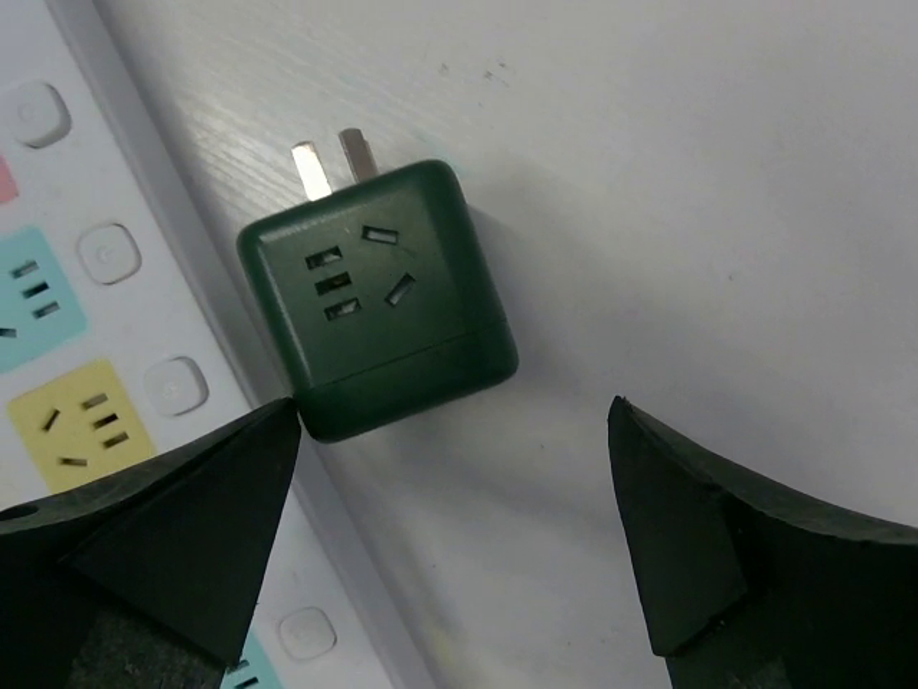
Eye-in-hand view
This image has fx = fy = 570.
<question>If the picture were reflected across its vertical centre line, is the dark green cube plug then to the left or right of the long white power strip?</question>
<answer>left</answer>
<question>To close the horizontal gap between the long white power strip and the gripper by moving only the gripper, should it be shifted right or left?</question>
<answer>left</answer>
